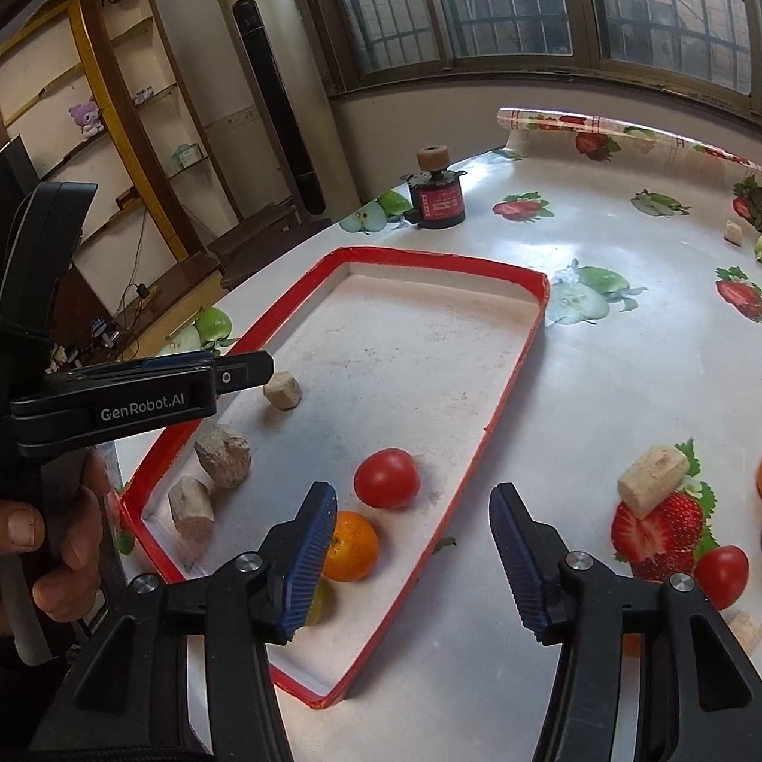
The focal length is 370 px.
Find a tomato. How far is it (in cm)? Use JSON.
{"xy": [386, 478], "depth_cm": 17.8}
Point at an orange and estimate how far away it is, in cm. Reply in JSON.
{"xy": [349, 545], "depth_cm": 15.8}
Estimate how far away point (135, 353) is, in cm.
133.5
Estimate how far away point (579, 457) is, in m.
0.190
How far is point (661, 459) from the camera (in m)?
0.149
